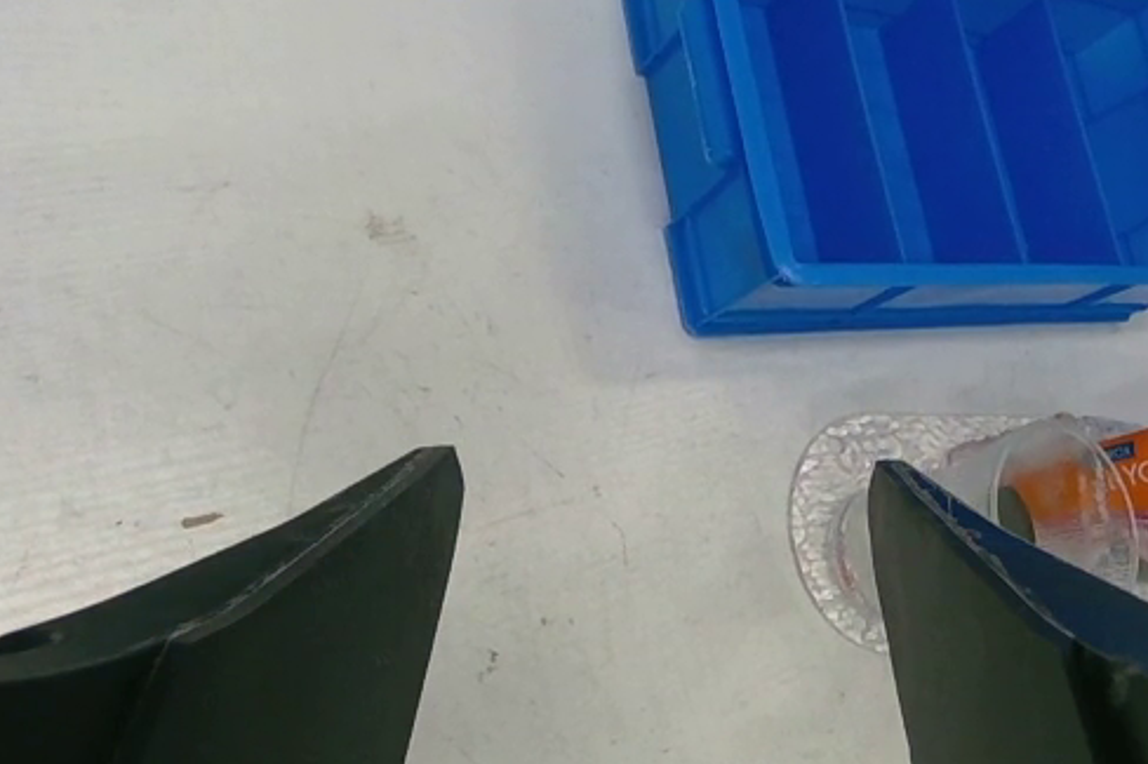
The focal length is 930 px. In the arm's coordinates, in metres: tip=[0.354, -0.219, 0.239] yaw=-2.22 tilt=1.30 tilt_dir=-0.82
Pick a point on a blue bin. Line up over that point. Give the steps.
Blue bin: pixel (928, 123)
Going straight down, the gripper lands at: (371, 607)
Offset right in the image ≈ 0.258 m
Offset up in the image ≈ 0.276 m
Image right, in the arm's axes = (cos(yaw), sin(yaw)) = (cos(-2.22), sin(-2.22)) = (-0.605, -0.797)
Image up, in the arm's axes = (-sin(yaw), cos(yaw)) = (0.797, -0.605)
Move = offset right × image right + offset up × image up = 0.258 × (-0.605, -0.797) + 0.276 × (0.797, -0.605) = (0.064, -0.373) m
New position = tip + move = (0.354, -0.219) + (0.064, -0.373) = (0.418, -0.592) m
Distance to move = √(0.064² + (-0.373)²) = 0.378 m
Lined up before the move (within 0.02 m)? 0.378 ≥ 0.02, so no
